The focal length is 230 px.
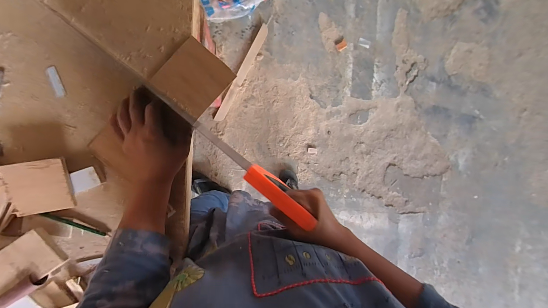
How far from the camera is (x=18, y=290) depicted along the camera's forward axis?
1.150 ft

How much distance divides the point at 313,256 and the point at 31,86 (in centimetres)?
50.5

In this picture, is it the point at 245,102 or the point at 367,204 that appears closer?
the point at 245,102

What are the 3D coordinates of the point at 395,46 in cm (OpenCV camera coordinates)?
(65.2, -57.9, 123.9)

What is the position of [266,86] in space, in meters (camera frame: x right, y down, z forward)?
(-0.038, -0.349, 1.193)

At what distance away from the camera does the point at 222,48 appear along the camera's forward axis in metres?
1.14

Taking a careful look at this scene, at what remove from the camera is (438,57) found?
128.9cm

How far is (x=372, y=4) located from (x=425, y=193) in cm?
110.3

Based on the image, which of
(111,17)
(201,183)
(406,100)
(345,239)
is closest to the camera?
(345,239)

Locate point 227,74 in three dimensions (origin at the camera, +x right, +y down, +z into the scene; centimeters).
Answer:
(-8.3, -14.0, 40.7)

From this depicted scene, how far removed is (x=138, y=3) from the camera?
0.38 m

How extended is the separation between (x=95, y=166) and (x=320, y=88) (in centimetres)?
104.9

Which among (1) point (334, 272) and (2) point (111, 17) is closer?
(1) point (334, 272)

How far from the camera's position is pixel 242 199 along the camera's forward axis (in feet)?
1.95

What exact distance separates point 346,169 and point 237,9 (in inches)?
38.64

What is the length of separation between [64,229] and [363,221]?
1.32m

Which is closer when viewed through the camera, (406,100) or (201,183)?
(201,183)

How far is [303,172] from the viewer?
1.25 meters

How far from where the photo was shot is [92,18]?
1.232ft

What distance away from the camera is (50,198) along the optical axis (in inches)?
14.24

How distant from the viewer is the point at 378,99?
1.26m

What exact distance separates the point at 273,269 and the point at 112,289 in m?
0.20

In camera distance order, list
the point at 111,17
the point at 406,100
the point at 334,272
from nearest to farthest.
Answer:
the point at 334,272 → the point at 111,17 → the point at 406,100
